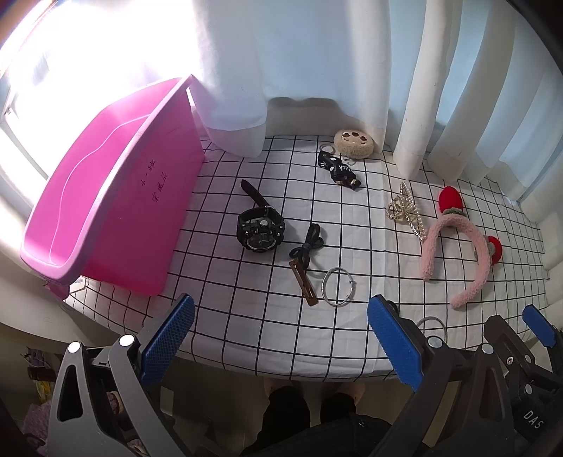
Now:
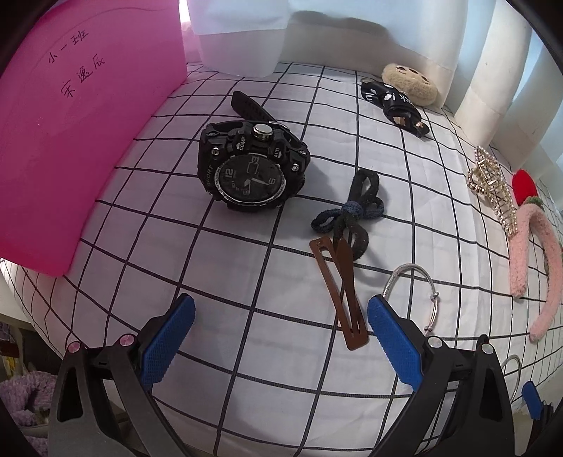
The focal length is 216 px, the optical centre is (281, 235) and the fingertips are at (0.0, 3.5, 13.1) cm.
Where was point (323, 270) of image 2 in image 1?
[295, 273]
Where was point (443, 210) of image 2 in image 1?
[362, 236]
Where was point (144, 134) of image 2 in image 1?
[191, 206]
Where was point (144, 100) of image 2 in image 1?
[186, 184]
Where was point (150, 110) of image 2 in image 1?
[190, 188]
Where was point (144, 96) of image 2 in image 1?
[186, 183]
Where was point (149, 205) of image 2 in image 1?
[210, 252]
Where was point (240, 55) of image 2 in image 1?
[239, 144]
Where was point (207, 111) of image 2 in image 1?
[227, 191]
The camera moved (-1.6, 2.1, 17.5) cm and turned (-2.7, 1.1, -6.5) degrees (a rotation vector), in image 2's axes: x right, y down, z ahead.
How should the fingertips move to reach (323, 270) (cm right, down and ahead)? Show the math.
Same point in image 1: (295, 273)
Lens distortion: small
With the camera's turn undone = (295, 273) rotated by (2.7, -1.1, 6.5) degrees = (287, 264)
Shift in x = 287 - 323 = -36 px
Pixels from centre = 287 - 281 = 6 px
Depth = (focal length * move right - pixels from centre * move ahead) / shift = (216 * (-1.6) - 6 * 17.5) / (-36) = (-345.6 - 105) / (-36) = -450.6 / (-36) = 12.5 cm
Right of the camera = (x - centre x) * depth / focal length = (323 - 281) * 12.5 / 216 = 2.4 cm
Down from the camera = (y - centre y) * depth / focal length = (270 - 235) * 12.5 / 216 = 2.0 cm
Offset = (right, down, depth) - fingertips = (2.4, 2.0, 12.5) - (0.0, 3.5, 13.1) = (2.4, -1.5, -0.6) cm
Between the fingers? maybe
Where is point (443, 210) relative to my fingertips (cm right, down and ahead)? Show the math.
Same point in image 1: (362, 236)
Lens distortion: too large to triangulate
Depth ~ 13.9 cm
Right of the camera ~ 13.1 cm
Down from the camera ~ -2.0 cm
Offset = (right, down, depth) - fingertips = (13.1, -2.0, 13.9) - (0.0, 3.5, 13.1) = (13.1, -5.5, 0.8) cm
Between the fingers? no
